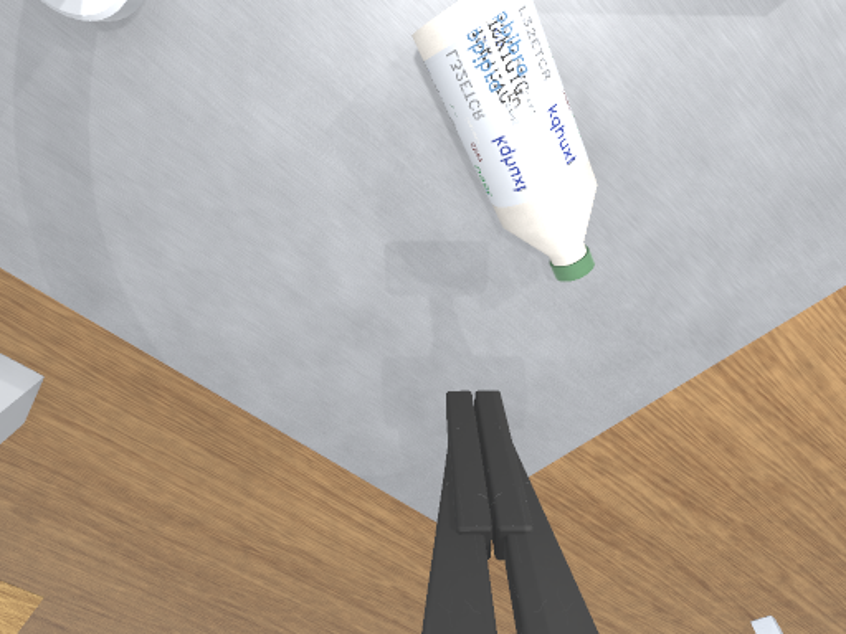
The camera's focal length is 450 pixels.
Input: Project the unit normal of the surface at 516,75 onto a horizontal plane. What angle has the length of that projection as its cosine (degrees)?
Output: 72°.
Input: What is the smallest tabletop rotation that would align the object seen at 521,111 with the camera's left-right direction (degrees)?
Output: 61°.
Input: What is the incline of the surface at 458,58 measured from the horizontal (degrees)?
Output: 24°.
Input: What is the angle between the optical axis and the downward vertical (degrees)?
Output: 33°.
